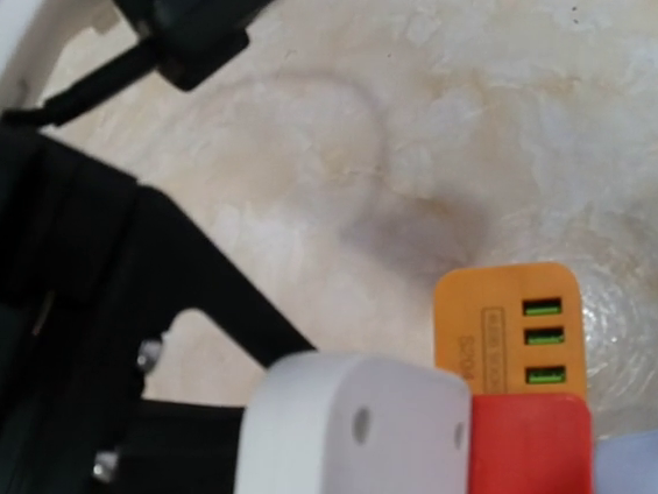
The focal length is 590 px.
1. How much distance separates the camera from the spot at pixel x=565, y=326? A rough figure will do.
The spot at pixel x=565, y=326 sits about 18 centimeters away.
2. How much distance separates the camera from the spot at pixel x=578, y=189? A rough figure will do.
The spot at pixel x=578, y=189 sits about 22 centimeters away.
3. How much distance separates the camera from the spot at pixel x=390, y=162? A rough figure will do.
The spot at pixel x=390, y=162 sits about 26 centimeters away.
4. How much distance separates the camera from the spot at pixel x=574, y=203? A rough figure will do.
The spot at pixel x=574, y=203 sits about 22 centimeters away.
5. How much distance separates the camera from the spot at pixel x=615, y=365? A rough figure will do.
The spot at pixel x=615, y=365 sits about 20 centimeters away.
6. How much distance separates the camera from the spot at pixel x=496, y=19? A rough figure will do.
The spot at pixel x=496, y=19 sits about 26 centimeters away.
